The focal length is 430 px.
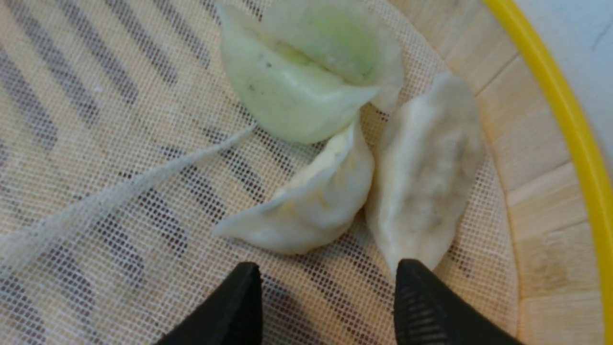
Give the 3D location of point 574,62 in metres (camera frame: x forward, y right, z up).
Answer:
(0.127, 0.075, 0.034)

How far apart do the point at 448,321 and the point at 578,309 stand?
0.053m

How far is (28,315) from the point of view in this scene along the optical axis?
0.362 ft

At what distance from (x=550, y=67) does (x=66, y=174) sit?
0.139 meters

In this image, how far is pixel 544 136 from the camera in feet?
0.412

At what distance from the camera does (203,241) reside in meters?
0.125

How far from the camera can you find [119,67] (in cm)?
13.8

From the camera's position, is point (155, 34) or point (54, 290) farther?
point (155, 34)

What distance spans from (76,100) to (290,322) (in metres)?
0.092

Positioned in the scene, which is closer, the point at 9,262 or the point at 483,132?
the point at 9,262

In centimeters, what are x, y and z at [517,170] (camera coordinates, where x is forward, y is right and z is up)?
(13.6, 6.3, 0.3)

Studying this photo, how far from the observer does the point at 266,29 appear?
0.476 feet

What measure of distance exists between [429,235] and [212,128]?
7.5cm

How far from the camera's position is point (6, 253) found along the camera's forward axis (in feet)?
0.376

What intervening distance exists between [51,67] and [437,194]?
0.124 metres

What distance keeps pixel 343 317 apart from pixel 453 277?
3.7 centimetres

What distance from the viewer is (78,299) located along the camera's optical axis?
0.114 m

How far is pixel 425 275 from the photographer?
103 mm

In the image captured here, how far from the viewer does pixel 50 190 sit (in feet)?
0.401

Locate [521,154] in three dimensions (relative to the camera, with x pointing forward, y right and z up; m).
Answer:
(0.134, 0.063, 0.008)
